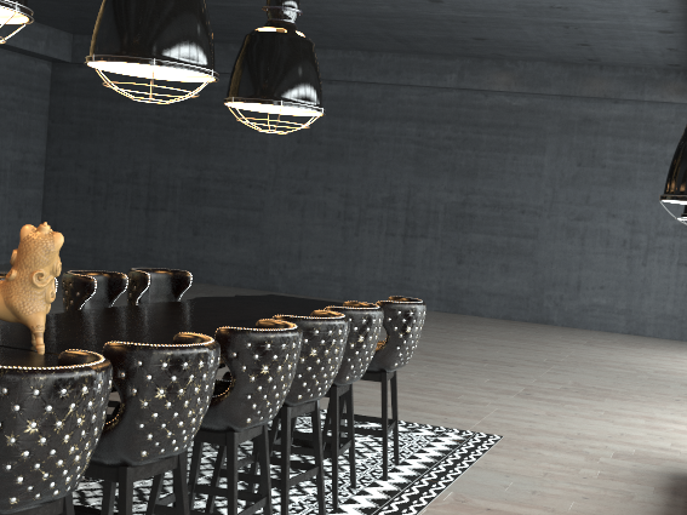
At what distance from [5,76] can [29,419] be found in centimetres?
1784

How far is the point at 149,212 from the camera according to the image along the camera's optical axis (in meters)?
20.3

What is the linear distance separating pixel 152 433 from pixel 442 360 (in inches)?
342

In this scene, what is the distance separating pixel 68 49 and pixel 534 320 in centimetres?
996

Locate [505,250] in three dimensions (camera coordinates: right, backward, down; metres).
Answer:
(2.75, -18.09, -0.12)

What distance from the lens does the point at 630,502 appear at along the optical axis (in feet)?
21.0

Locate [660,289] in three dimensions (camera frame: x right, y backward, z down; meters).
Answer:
(5.19, -17.23, 0.51)

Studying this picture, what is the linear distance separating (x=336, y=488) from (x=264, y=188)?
14.1 metres

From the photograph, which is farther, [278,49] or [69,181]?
[69,181]

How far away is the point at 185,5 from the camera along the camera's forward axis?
199 inches

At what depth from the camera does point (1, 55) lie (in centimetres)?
1959

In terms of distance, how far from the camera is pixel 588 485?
6761 mm

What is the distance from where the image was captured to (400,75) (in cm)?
1850

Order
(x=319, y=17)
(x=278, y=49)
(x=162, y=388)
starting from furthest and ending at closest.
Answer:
(x=319, y=17), (x=278, y=49), (x=162, y=388)

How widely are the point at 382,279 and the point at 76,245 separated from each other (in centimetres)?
608

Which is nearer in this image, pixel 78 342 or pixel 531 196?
pixel 78 342

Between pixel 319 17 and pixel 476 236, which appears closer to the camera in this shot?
pixel 319 17

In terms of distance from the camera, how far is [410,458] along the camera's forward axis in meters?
7.10

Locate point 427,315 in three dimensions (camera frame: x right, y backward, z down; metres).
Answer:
(1.37, -17.58, 0.96)

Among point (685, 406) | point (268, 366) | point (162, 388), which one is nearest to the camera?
point (162, 388)

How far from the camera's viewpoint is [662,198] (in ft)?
11.1

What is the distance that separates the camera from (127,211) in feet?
67.2

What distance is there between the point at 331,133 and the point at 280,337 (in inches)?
586
